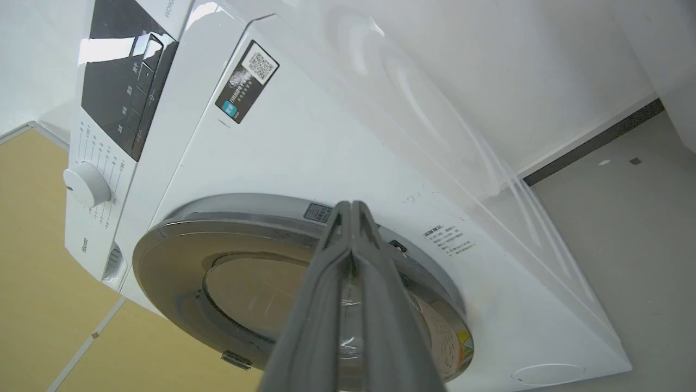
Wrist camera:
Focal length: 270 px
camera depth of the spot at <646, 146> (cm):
58.8
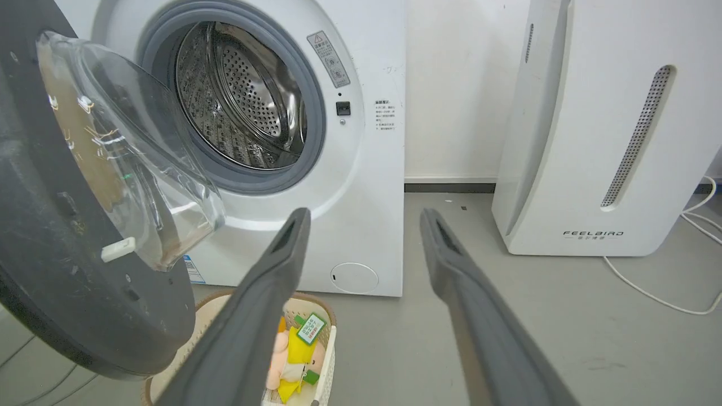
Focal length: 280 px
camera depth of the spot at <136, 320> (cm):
20.9
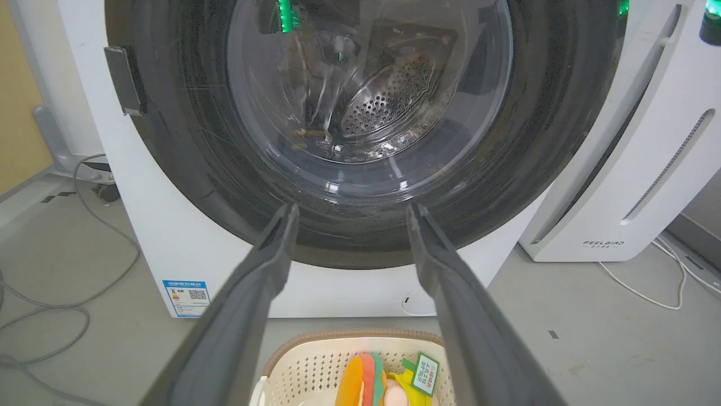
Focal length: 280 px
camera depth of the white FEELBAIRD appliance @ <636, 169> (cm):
59.7
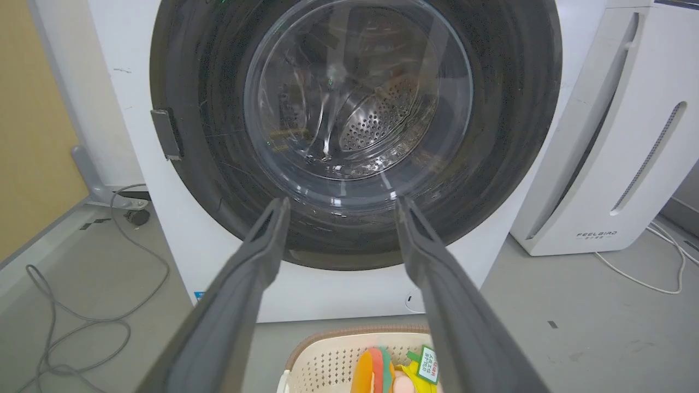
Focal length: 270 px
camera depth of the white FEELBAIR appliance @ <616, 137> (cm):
57.8
